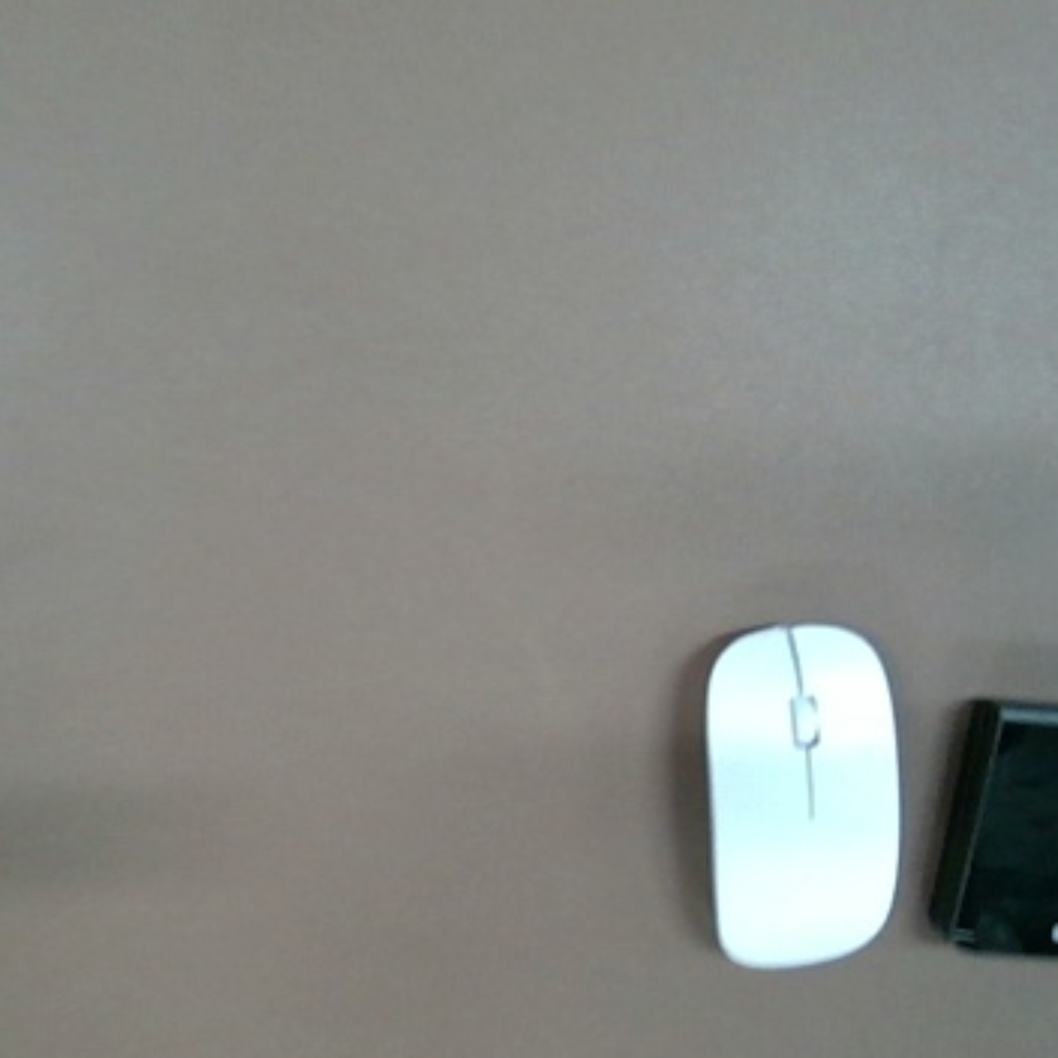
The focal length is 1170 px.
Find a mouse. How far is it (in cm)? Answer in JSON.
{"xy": [804, 773], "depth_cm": 35.3}
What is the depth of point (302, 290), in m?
0.336
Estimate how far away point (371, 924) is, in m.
0.385
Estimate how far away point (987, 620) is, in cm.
36.7
